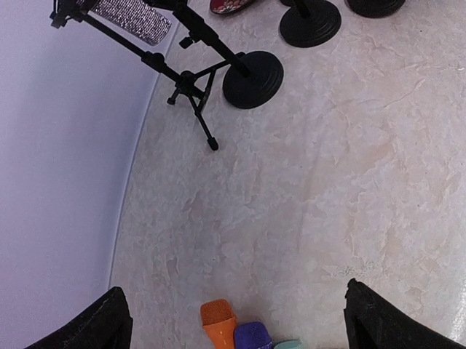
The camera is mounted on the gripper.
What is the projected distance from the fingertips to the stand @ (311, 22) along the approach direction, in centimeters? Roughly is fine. 38 centimeters
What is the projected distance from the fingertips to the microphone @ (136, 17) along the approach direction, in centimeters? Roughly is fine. 21 centimeters
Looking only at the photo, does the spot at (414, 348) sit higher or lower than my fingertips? lower
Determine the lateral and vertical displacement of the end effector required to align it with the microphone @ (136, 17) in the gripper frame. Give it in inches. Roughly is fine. 4 inches left, then 5 inches up
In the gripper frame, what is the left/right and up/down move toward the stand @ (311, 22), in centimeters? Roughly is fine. 13 centimeters right, then 16 centimeters up
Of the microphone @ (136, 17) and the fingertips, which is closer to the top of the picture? the microphone @ (136, 17)
